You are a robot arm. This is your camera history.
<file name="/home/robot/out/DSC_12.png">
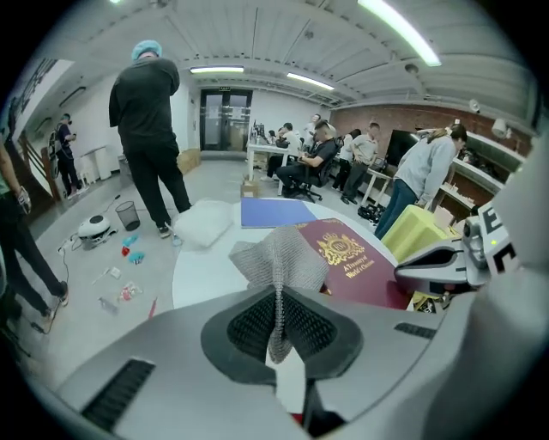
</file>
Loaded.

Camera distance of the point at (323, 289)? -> About 0.15 meters
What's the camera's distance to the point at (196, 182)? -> About 2.25 meters
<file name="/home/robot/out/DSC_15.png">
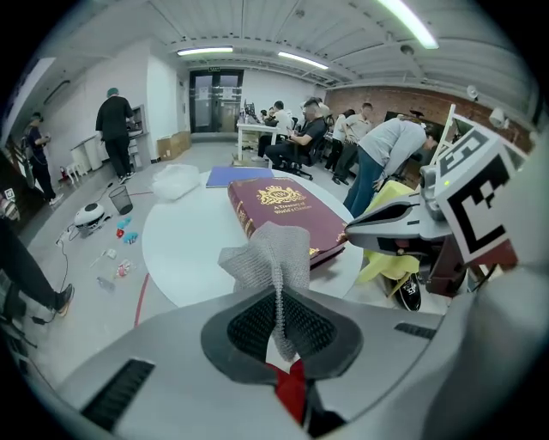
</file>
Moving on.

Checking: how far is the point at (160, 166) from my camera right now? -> About 1.99 meters
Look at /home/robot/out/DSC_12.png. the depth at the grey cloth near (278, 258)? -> About 0.12 meters
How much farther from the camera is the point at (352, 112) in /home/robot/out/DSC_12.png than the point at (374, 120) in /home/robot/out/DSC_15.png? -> 0.72 meters
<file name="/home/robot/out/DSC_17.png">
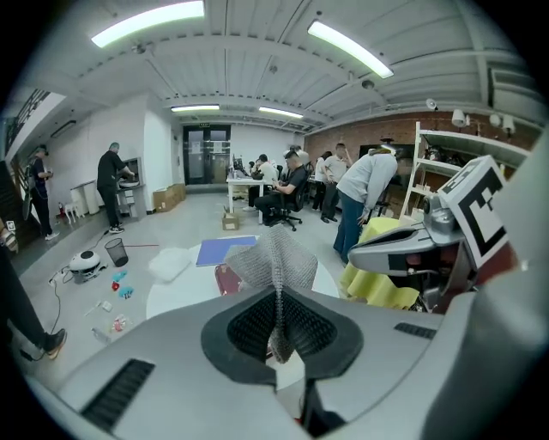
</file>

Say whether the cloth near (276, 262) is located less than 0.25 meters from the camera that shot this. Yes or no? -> Yes
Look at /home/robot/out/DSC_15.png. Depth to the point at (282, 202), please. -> About 0.23 meters
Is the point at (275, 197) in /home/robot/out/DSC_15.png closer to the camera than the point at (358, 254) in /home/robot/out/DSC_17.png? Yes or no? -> No
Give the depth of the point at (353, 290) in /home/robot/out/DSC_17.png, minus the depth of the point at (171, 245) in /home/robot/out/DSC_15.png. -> 0.48 meters
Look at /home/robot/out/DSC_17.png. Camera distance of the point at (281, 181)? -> About 2.06 meters
